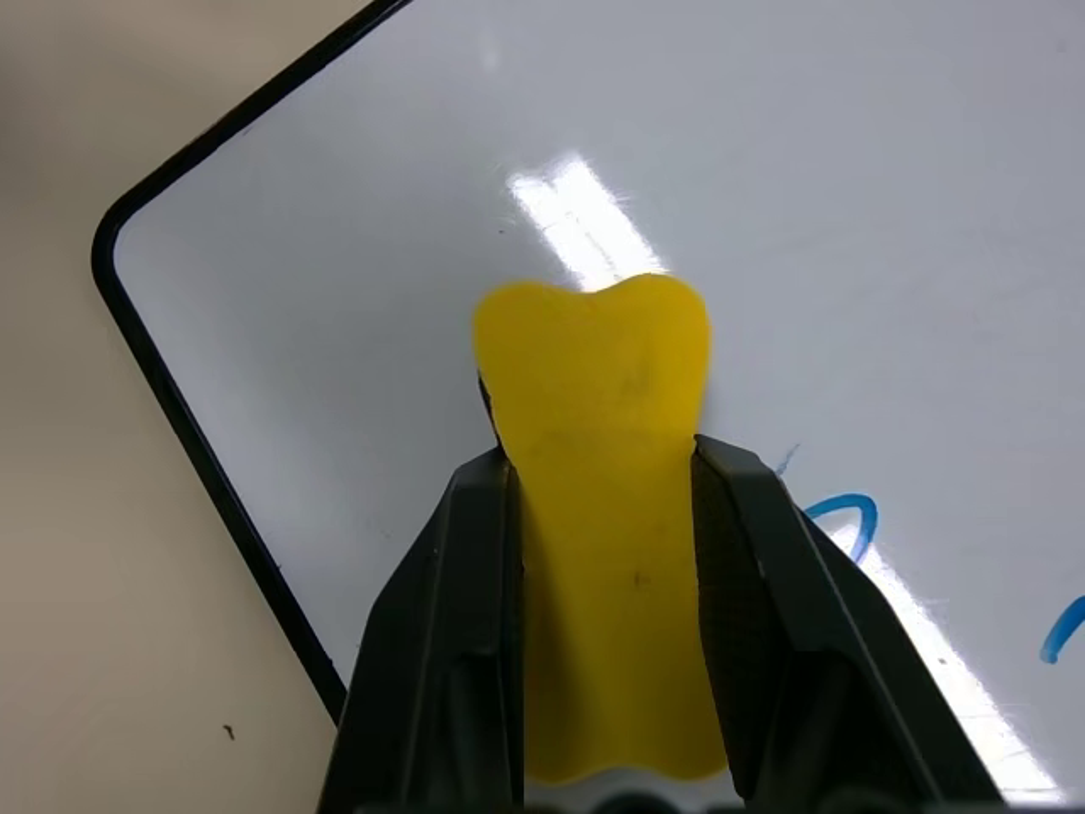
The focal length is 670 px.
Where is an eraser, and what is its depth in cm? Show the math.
Location: (602, 511)
Endpoints: (589, 293), (609, 769)
Size in pixels = √((609 - 589)² + (769 - 293)²) = 476 px
Actual size ≈ 6.6 cm
Distance = focal length × actual size / size in pixels = 670 × 6.6 / 476 = 9.3 cm
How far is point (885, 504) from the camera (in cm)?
10.9
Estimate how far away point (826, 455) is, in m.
0.112
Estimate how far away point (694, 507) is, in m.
0.091
